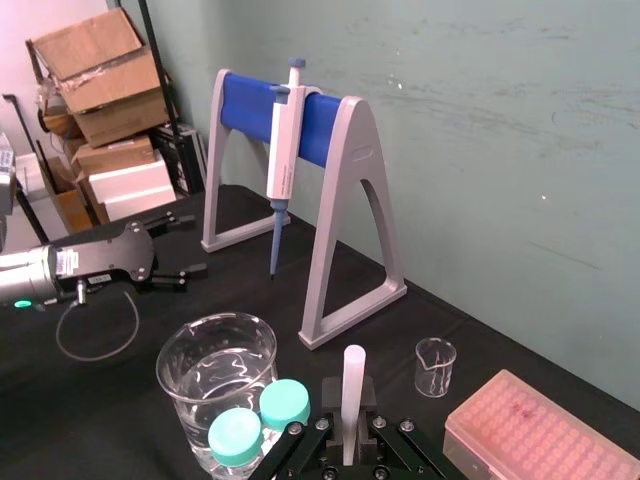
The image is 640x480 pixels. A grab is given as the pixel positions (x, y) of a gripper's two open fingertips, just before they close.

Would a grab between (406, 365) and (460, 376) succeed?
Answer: Yes

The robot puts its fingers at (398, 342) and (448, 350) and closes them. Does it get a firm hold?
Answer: No

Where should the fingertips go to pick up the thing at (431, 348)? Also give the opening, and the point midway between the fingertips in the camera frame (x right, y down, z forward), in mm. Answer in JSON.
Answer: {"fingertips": [[403, 365], [463, 378]], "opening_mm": 60, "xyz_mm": [113, 130, 407]}

